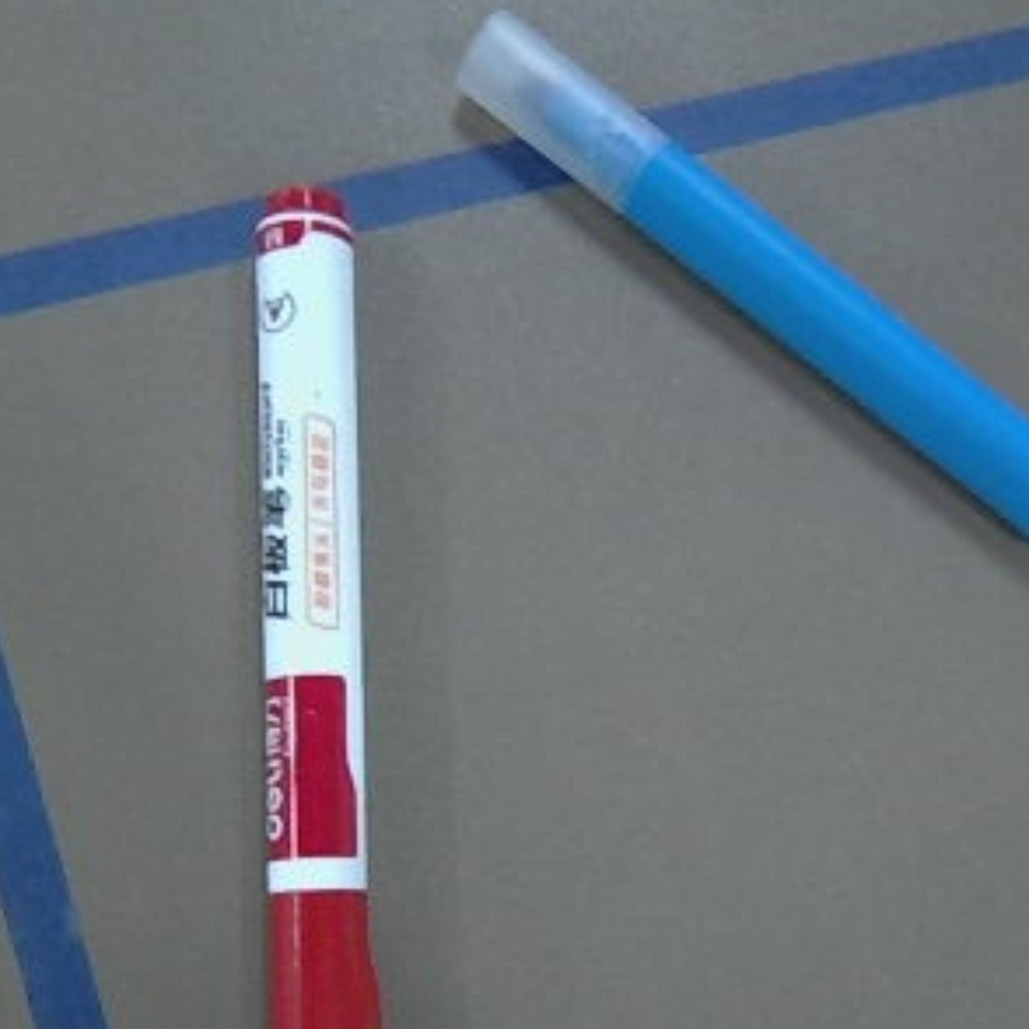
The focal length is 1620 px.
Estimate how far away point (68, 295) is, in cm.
26.5
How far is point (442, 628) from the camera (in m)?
0.27
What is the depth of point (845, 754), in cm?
27.5
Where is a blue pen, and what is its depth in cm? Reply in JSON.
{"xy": [1027, 477], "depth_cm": 27.5}
